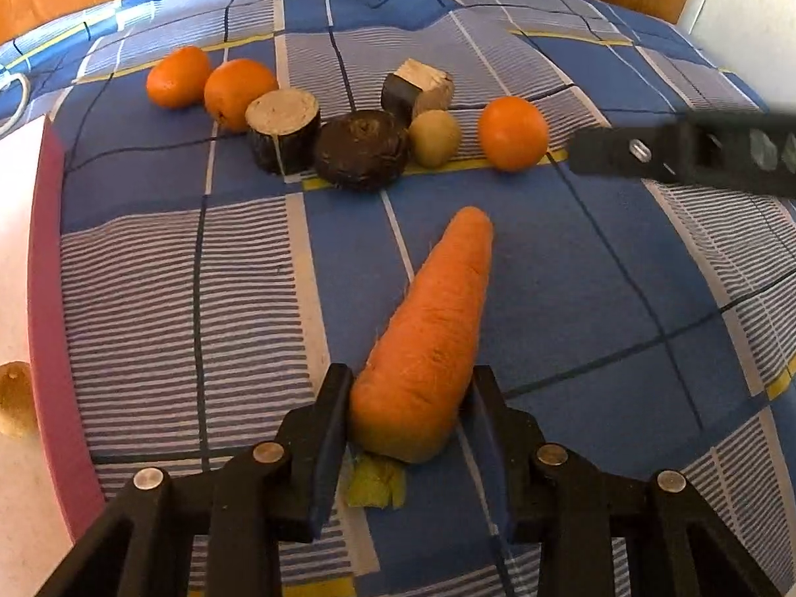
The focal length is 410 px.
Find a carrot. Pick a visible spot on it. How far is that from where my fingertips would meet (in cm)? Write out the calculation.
Where the fingertips would meet: at (407, 374), depth ≈ 13.1 cm
Carrot: at (405, 398), depth ≈ 9.9 cm
Forward = object depth - fingertip depth = 9.9 - 13.1 = -3.2 cm
Right of the fingertips ≈ 0.0 cm
Down from the fingertips ≈ -0.2 cm
Distance = √(forward² + right² + down²) = √((-3.2)² + 0.0² + (-0.2)²) = 3.2 cm
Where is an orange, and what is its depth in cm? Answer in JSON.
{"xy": [511, 127], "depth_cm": 16.9}
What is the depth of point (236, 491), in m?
0.062
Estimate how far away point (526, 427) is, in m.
0.086
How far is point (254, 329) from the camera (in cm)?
13.1
